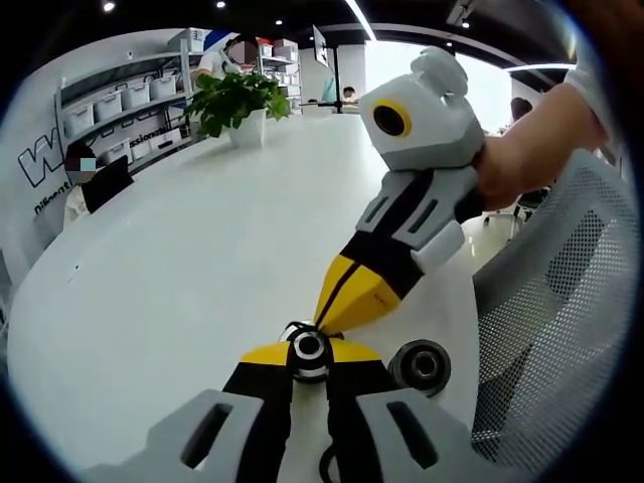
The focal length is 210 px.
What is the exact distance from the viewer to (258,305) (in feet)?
0.560

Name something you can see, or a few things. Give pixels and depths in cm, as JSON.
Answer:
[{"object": "metal wheel", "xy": [307, 347], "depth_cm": 12.7}]

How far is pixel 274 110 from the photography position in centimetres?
56.7

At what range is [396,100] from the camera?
0.320 feet

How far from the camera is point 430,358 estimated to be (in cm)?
10.8

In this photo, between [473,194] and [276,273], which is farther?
[276,273]

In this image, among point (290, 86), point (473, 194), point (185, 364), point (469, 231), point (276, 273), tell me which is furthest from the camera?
point (290, 86)

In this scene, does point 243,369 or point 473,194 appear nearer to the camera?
point 243,369

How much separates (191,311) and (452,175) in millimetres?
229

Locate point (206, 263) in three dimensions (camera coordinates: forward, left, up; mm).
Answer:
(213, 124, -20)

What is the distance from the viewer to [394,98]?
0.319 ft

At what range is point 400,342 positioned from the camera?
13.8 cm

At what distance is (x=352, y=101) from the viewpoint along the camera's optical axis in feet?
11.906

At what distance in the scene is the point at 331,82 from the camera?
4.879 feet

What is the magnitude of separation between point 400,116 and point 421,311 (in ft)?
0.481

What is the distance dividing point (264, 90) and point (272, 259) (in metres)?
0.583

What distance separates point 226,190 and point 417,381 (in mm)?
395

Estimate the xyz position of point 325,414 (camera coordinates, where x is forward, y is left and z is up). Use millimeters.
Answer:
(102, -4, -105)
